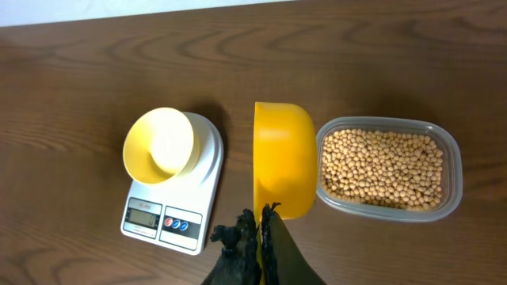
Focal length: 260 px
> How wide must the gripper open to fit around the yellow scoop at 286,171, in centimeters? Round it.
3 cm
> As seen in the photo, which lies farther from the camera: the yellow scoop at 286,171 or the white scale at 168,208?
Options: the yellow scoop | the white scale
the white scale
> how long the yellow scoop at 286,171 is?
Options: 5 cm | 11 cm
5 cm
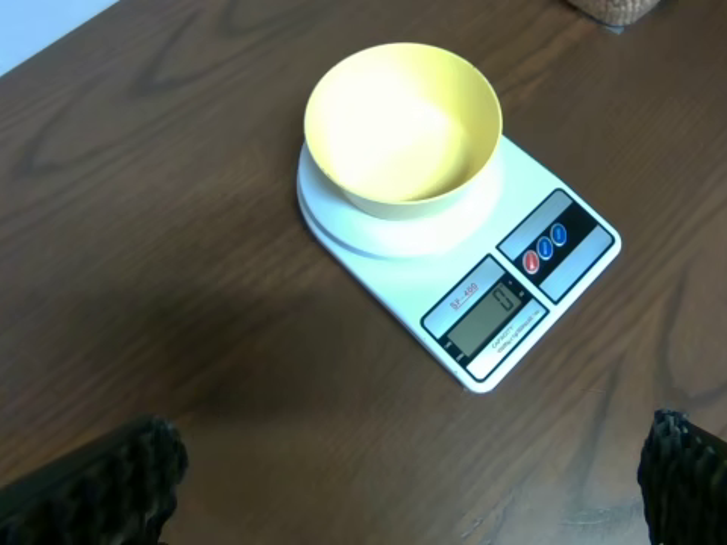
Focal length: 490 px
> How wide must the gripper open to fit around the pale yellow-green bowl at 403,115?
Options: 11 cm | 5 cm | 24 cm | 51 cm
11 cm
